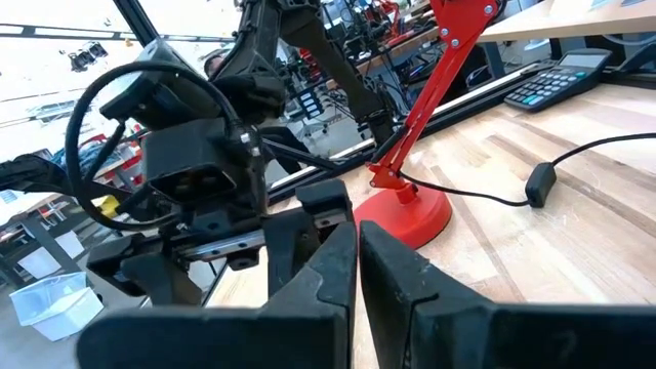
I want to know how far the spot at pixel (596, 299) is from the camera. roughly 9.5 inches
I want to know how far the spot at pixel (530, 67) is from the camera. roughly 29.2 inches
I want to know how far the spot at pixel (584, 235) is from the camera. roughly 11.8 inches
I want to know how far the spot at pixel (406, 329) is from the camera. roughly 2.6 inches
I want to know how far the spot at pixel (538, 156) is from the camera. roughly 17.8 inches
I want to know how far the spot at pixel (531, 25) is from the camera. roughly 36.2 inches
